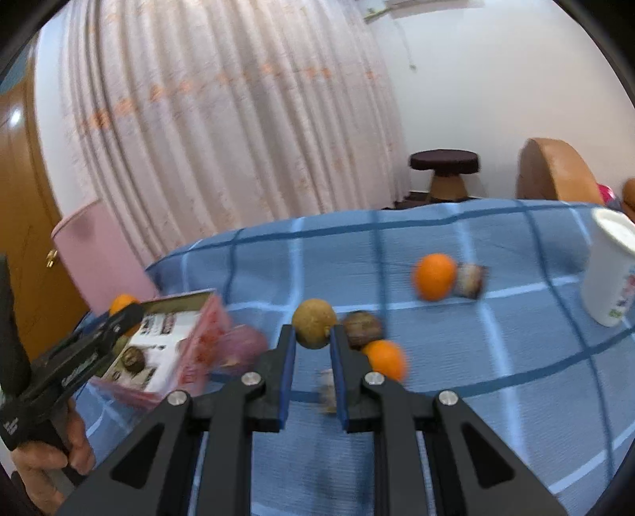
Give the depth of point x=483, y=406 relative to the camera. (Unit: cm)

Approximately 12.2 cm.

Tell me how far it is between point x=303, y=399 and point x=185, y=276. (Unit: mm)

Approximately 305 mm.

